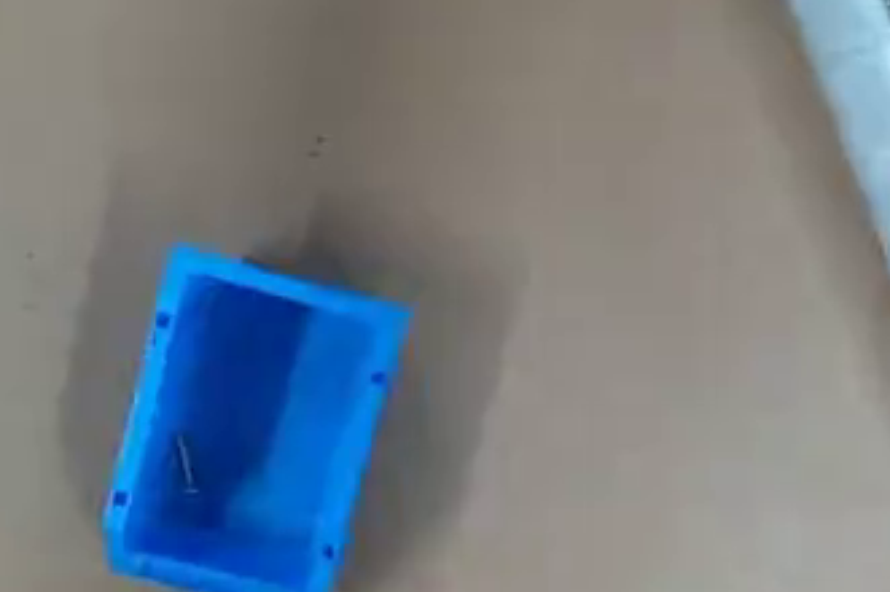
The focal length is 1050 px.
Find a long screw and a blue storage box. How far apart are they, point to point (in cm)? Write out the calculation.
Long screw: pixel (184, 461), depth ≈ 56.1 cm
Blue storage box: pixel (251, 437), depth ≈ 57.0 cm
Difference in the image plane ≈ 3.7 cm
Depth difference = 57.0 − 56.1 = 0.9 cm
Straight-line distance = √(difference in the image plane² + depth difference²) = √(3.7² + 0.9²) = 3.8 cm
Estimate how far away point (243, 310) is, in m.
0.558
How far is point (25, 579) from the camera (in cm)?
58.0
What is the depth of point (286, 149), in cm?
55.2
